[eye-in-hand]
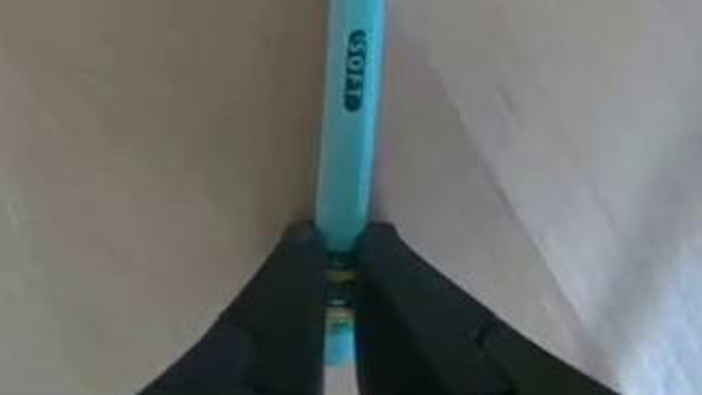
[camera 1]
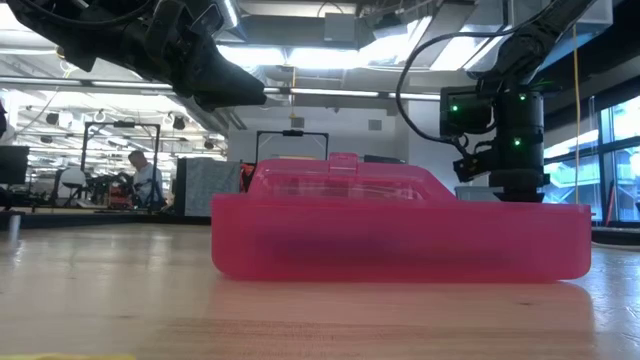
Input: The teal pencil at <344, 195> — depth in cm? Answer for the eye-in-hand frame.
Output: around 10 centimetres
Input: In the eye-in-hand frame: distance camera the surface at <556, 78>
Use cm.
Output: around 10 centimetres
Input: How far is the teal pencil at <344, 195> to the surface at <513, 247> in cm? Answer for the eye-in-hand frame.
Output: around 3 centimetres
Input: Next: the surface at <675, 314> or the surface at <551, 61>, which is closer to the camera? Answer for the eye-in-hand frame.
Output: the surface at <551, 61>
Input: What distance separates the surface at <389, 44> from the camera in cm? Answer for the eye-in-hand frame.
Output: around 9 centimetres
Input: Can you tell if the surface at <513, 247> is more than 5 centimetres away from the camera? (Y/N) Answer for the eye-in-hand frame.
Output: Y
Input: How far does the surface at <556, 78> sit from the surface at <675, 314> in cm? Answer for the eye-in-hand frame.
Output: around 5 centimetres
